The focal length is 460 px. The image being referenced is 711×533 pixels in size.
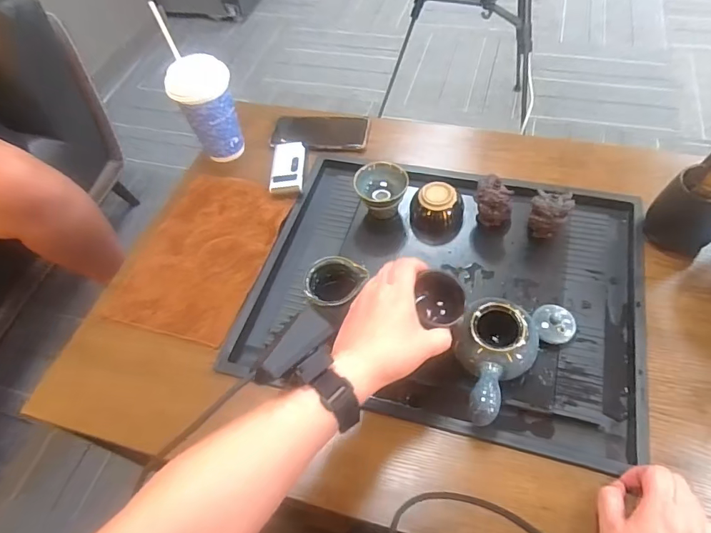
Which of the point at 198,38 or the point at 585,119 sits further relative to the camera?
the point at 198,38

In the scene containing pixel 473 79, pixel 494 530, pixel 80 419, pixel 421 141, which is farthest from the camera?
pixel 473 79

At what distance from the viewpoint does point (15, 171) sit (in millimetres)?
809

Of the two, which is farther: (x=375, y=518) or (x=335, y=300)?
(x=335, y=300)

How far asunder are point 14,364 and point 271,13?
170.3 cm

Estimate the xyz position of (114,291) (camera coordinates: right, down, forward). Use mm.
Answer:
(-327, 36, 640)

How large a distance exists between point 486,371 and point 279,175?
1.360 ft

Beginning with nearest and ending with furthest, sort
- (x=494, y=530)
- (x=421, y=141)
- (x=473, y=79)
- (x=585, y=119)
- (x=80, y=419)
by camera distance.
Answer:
1. (x=494, y=530)
2. (x=80, y=419)
3. (x=421, y=141)
4. (x=585, y=119)
5. (x=473, y=79)

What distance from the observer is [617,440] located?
1.573 ft

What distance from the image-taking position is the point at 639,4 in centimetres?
178.4

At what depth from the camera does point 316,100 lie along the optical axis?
1.630 meters

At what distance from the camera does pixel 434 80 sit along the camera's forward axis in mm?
1665

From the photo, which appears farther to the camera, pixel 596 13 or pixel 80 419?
pixel 596 13

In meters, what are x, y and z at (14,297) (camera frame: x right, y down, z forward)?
(-0.759, 0.072, 1.056)

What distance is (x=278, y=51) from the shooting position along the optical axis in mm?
1842

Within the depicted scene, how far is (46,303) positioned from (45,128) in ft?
1.360

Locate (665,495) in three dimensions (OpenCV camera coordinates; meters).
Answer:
(0.271, 0.200, 0.383)

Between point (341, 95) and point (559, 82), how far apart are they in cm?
76.4

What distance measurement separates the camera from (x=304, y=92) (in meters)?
1.648

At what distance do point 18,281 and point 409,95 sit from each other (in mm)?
1279

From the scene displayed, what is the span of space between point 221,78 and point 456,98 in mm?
1103

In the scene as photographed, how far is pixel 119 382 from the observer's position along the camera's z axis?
0.559 metres

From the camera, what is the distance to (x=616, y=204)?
0.640 metres
